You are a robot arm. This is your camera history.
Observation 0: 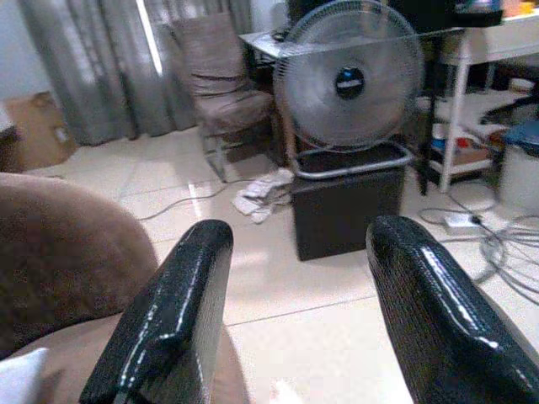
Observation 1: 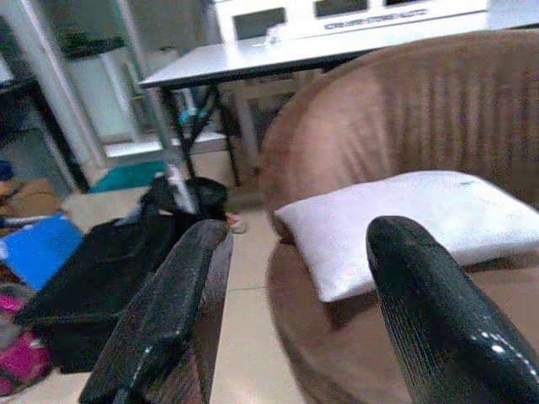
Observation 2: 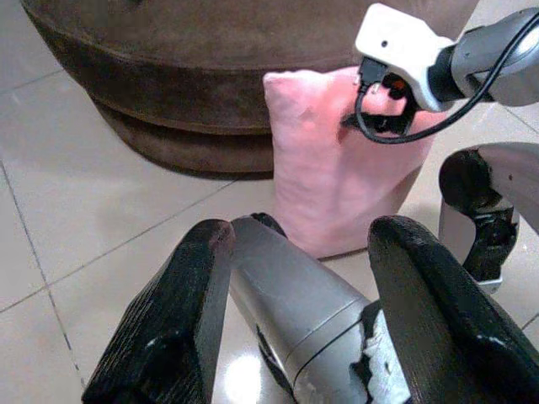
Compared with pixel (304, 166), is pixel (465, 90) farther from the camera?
no
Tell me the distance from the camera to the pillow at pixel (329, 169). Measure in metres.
0.483
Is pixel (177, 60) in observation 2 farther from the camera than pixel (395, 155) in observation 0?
no
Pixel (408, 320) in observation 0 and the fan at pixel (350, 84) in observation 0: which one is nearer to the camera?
pixel (408, 320) in observation 0
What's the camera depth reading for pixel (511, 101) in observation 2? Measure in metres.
0.275
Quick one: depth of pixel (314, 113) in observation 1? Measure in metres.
0.761
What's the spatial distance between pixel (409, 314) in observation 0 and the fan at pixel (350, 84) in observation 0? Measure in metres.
1.014
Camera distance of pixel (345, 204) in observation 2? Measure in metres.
0.533
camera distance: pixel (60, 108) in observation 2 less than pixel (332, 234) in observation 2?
no
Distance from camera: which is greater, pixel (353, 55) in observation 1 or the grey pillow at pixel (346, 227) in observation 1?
pixel (353, 55) in observation 1
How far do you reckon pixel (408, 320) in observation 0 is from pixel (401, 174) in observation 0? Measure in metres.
1.096
